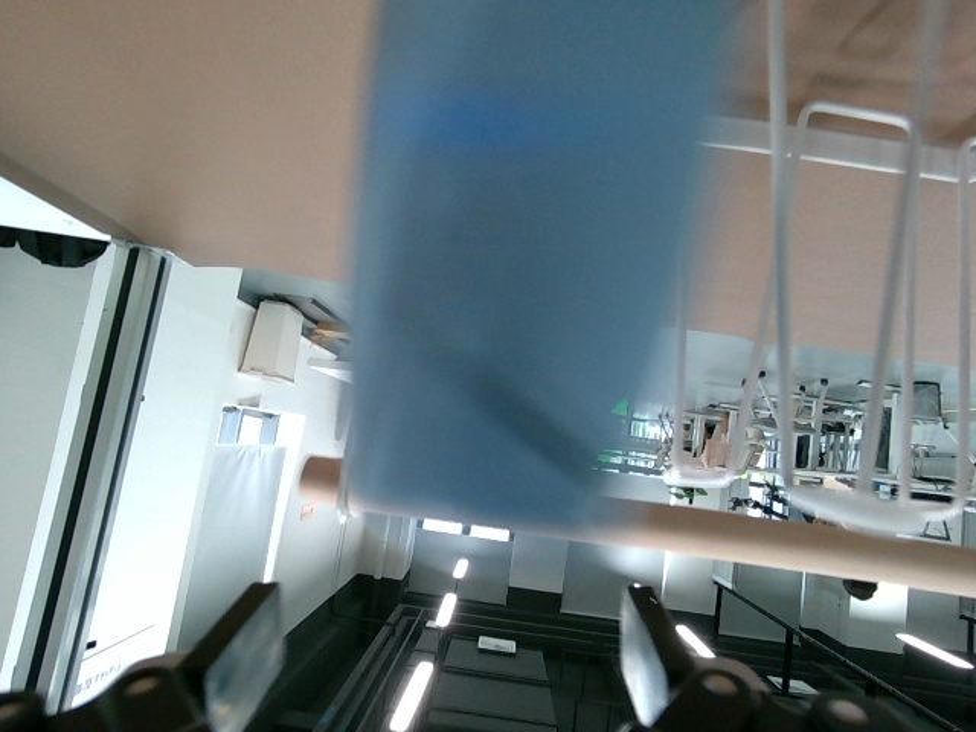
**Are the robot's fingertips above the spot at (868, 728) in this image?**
Yes.

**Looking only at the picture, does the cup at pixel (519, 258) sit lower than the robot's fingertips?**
No.

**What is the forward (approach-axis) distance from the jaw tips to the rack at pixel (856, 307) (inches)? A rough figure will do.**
12 inches more.

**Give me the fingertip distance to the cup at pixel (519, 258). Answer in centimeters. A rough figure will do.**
About 10 centimeters from the cup at pixel (519, 258).

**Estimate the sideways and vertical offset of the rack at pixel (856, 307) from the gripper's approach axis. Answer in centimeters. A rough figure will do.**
Move the gripper 29 centimeters to the right and 9 centimeters up.

